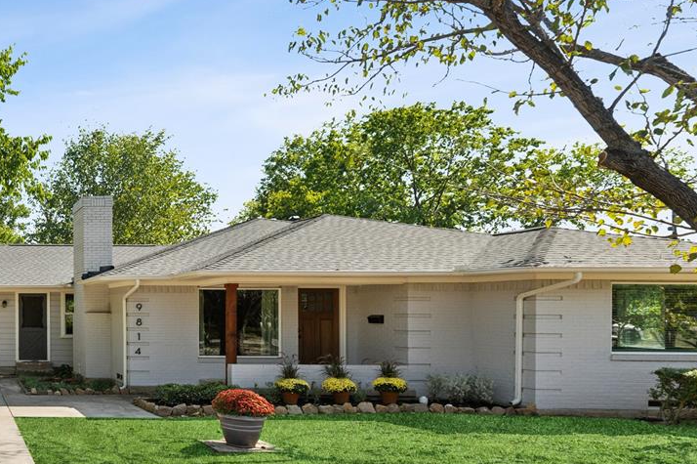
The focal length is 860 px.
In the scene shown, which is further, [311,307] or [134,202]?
[134,202]

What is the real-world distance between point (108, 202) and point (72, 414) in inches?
301

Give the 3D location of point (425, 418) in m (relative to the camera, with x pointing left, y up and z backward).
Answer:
(-1.24, -3.02, -13.91)

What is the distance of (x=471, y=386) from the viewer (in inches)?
626

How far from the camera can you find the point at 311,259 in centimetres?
1650

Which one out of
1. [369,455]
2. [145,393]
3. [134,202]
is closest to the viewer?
[369,455]

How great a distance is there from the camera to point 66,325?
78.6 ft

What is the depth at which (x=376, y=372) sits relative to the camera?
16369 millimetres

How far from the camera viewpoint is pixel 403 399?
16448 mm

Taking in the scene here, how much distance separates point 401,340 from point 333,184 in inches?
841

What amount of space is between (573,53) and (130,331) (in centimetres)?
1136

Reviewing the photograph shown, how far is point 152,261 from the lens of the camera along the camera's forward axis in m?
18.9

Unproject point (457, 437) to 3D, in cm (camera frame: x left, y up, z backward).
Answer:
(-150, -282, -1184)

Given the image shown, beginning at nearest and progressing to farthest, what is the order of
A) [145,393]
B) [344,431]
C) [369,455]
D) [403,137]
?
[369,455] → [344,431] → [145,393] → [403,137]

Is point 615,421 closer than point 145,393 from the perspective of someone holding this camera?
Yes

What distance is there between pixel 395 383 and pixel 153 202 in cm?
3362

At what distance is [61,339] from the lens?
23859 millimetres

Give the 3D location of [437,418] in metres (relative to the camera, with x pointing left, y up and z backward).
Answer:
(-1.44, -3.01, -13.88)

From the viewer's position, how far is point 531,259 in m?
15.0

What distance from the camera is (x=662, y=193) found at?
969 cm

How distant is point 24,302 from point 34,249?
11.4ft

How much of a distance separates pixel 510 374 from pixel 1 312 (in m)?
14.9

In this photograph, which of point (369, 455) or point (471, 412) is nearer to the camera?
point (369, 455)
